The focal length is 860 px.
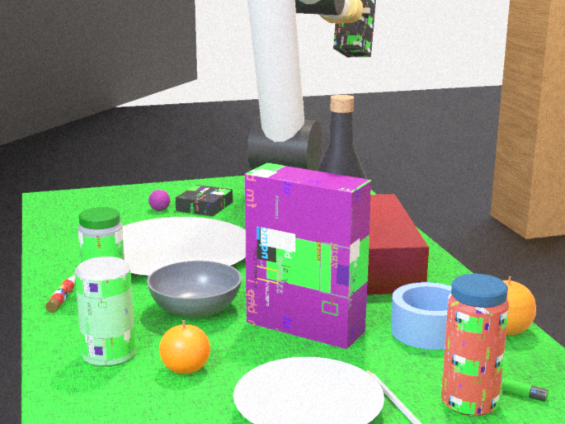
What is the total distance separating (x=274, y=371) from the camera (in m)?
1.017

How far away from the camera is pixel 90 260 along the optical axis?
41.84 inches

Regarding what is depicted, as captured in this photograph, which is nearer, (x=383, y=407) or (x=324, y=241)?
(x=383, y=407)

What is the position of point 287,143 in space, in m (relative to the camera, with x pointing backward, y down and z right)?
(-1.582, -0.126, 0.009)

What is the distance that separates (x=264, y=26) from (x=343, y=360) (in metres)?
0.637

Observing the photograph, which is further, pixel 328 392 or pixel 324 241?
pixel 324 241

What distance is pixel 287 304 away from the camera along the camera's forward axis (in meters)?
1.128

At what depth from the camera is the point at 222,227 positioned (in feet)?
4.869

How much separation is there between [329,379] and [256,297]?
183 millimetres

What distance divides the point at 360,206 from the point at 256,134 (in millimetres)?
575

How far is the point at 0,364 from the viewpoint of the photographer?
8.164ft

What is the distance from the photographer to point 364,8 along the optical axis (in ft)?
6.473

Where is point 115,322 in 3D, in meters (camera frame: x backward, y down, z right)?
(-1.040, 0.134, -0.202)

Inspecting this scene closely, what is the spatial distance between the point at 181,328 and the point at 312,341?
18.4cm

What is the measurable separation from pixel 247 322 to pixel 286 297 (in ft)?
0.262

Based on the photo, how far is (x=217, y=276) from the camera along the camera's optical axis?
1249 mm

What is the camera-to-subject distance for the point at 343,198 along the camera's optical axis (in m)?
1.040

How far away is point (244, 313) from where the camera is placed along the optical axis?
3.932 feet

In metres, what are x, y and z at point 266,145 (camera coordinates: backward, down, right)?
(-1.594, -0.122, -0.030)

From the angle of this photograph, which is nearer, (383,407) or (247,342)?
(383,407)

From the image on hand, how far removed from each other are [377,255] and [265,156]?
433mm
